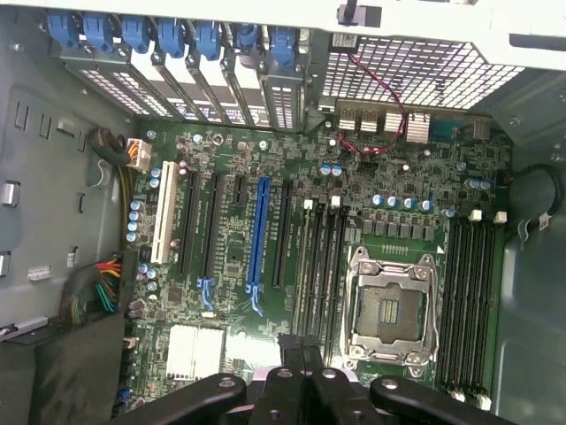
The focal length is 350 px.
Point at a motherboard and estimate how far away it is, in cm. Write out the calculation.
Pixel: (266, 234)
Opposite edges: (139, 263), (499, 269)
Size in pixels = √((499 - 139)² + (269 - 263)²) = 360 px
Actual size ≈ 30.9 cm
Depth = focal length · actual size / size in pixels = 350 · 30.9 / 360 = 30.0 cm
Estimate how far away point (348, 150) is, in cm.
28.8
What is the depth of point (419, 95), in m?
0.249
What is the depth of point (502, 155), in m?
0.300
